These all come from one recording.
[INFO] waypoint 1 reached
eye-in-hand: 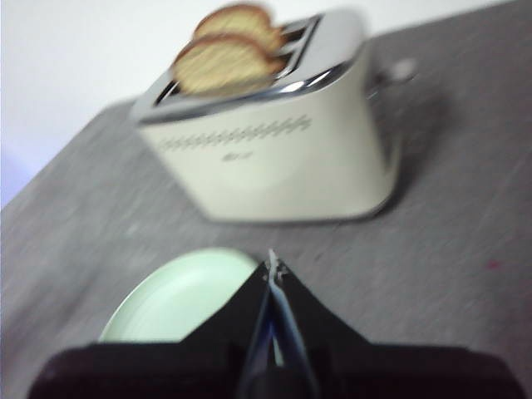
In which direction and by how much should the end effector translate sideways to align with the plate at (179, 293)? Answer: Left: 10.5 cm.
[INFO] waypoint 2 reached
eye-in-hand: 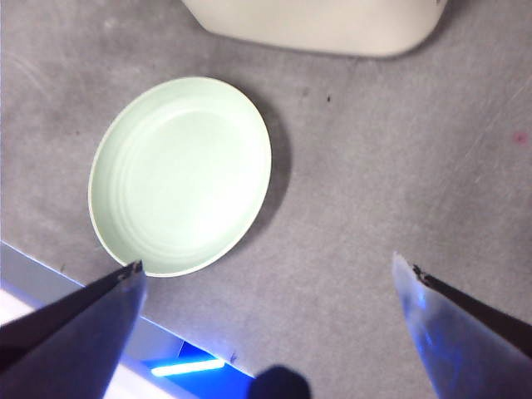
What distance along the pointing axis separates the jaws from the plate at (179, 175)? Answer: 24.2 cm.
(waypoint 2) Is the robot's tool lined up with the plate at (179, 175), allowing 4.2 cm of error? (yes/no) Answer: No.
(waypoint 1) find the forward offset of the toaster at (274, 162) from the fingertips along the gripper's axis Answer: 22.7 cm.
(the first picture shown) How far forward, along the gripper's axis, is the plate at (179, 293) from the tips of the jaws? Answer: 24.2 cm.
